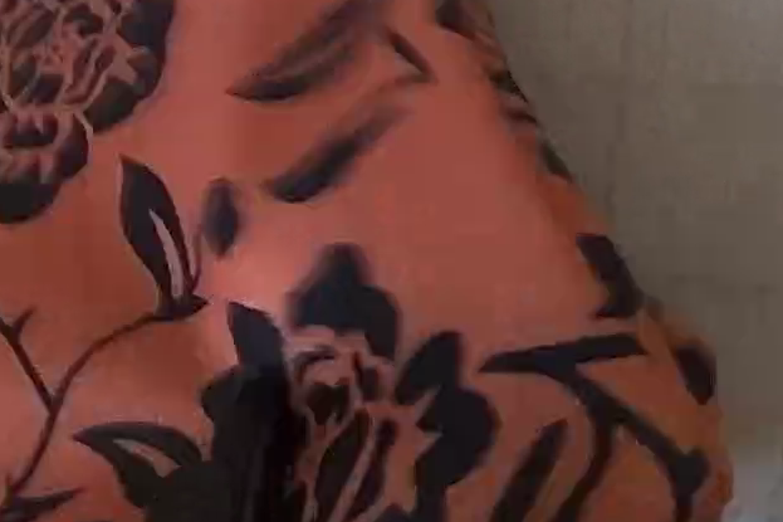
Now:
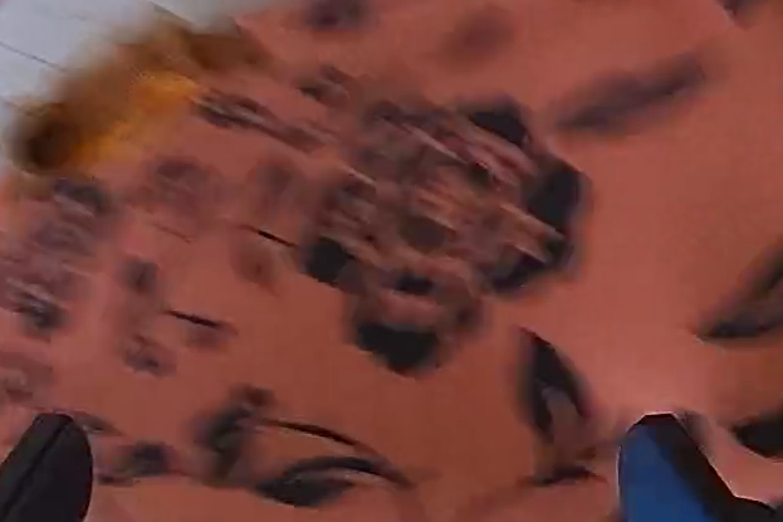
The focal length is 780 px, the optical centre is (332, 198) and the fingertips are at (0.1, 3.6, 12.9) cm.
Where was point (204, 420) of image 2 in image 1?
out of view
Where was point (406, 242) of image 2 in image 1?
[33, 99]
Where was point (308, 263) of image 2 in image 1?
out of view
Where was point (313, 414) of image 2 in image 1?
out of view
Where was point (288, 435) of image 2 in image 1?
out of view
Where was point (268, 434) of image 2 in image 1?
out of view
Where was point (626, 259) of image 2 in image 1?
[205, 58]
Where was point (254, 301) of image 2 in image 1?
out of view
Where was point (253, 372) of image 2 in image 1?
out of view
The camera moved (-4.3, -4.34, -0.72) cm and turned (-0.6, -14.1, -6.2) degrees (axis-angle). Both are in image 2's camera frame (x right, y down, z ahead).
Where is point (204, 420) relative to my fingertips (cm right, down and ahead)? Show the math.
Match in image 1: out of view, so can't triangulate
Estimated depth ≈ 20.1 cm
Right of the camera ≈ -3.4 cm
Down from the camera ≈ 6.0 cm
From the fingertips = (right, down, depth) - fingertips = (-3.4, 6.0, 20.1) - (0.1, 3.6, 12.9) = (-3.5, 2.4, 7.2) cm
Between the fingers? no
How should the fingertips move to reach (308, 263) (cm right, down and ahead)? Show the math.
Match in image 1: out of view, so can't triangulate
Estimated depth ≈ 20.8 cm
Right of the camera = (x - centre x) × depth / focal length = (308 - 332) × 20.8 / 780 = -0.6 cm
Down from the camera = (y - centre y) × depth / focal length = (263 - 198) × 20.8 / 780 = 1.7 cm
From the fingertips = (right, down, depth) - fingertips = (-0.6, 1.7, 20.8) - (0.1, 3.6, 12.9) = (-0.7, -1.9, 7.9) cm
Between the fingers? no
